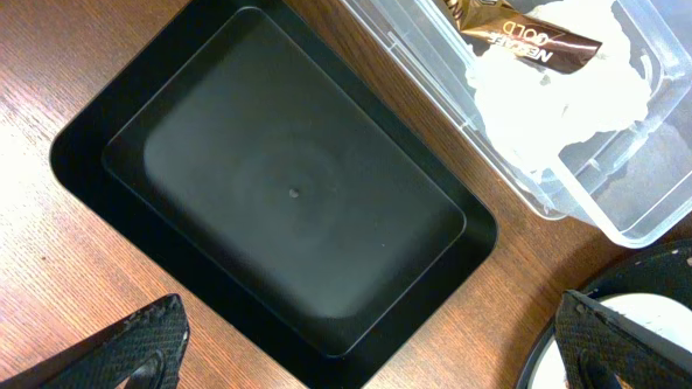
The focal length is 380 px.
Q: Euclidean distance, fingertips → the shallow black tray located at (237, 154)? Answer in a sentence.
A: Distance from the claw tips to the shallow black tray located at (237, 154) is estimated at 22.9 cm.
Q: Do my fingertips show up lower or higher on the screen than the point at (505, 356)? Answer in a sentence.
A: In the photo, the fingertips appear higher than the point at (505, 356).
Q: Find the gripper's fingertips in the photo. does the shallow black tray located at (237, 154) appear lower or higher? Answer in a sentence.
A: The shallow black tray located at (237, 154) is higher in the photo.
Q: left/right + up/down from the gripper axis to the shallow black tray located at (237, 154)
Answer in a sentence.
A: The gripper should go 10.5 cm to the left and 3.9 cm down.
